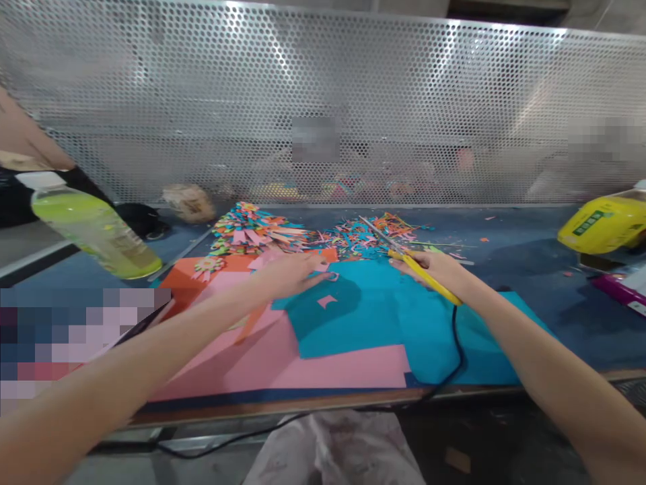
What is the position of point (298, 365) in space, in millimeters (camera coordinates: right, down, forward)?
(-26, 187, 247)

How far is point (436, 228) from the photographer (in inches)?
20.64

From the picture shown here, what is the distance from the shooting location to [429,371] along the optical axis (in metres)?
0.219

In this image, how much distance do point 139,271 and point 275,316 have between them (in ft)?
0.892

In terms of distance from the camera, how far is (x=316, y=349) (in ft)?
0.843

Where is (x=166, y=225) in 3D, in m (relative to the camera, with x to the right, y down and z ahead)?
(-0.379, -0.055, 0.596)

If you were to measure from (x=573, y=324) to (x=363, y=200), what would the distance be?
2.014 ft

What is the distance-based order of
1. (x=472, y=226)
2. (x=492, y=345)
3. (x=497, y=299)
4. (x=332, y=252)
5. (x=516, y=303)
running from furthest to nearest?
(x=472, y=226) → (x=332, y=252) → (x=516, y=303) → (x=492, y=345) → (x=497, y=299)

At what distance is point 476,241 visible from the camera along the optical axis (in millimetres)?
459

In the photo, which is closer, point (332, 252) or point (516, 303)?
point (516, 303)

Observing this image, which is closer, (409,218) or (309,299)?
(309,299)

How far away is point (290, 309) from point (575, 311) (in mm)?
446

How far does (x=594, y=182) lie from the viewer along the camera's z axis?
2.529 ft

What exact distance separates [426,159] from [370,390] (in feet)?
3.971

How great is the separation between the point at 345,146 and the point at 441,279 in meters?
1.084

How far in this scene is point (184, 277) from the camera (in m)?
0.415

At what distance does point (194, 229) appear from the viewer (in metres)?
0.602

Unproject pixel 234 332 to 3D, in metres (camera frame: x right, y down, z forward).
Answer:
(-0.114, 0.158, 0.301)

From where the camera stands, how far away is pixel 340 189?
2.551 feet

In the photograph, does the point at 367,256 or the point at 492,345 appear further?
the point at 367,256

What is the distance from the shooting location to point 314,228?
1.820ft

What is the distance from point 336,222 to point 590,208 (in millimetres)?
581

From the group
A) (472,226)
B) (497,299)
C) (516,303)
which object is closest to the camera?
(497,299)
